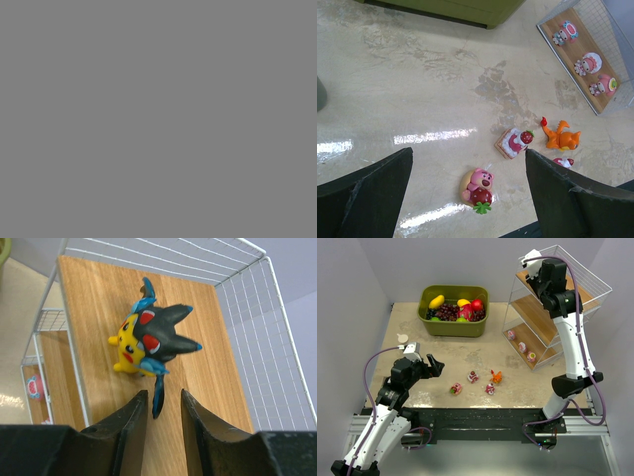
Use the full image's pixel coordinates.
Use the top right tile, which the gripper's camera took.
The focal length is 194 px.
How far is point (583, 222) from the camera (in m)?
0.066
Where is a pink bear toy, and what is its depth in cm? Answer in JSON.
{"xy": [478, 185], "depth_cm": 29.8}
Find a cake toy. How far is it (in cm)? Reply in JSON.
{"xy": [514, 142], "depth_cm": 33.2}
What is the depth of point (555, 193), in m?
0.091
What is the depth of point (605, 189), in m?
0.072
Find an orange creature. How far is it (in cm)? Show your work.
Pixel: (562, 138)
Edge pixels: (543, 132), (579, 138)
Span in the image = √((579 - 543)² + (138 - 132)²) = 36 px
True span ≈ 7.3 cm
Distance from the camera = focal length × true span / span in the image = 194 × 7.3 / 36 = 39.3 cm
